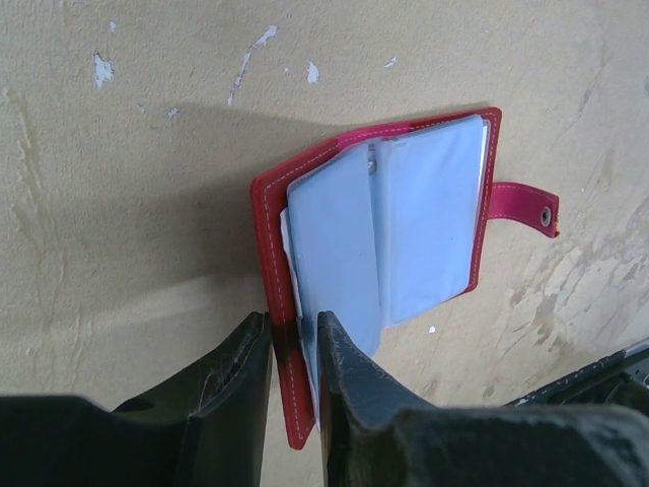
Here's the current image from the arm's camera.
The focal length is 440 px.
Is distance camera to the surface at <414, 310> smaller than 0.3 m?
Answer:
yes
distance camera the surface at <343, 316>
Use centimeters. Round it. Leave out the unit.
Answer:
17
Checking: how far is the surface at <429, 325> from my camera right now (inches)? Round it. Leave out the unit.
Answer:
10
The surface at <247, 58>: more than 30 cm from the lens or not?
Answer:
no
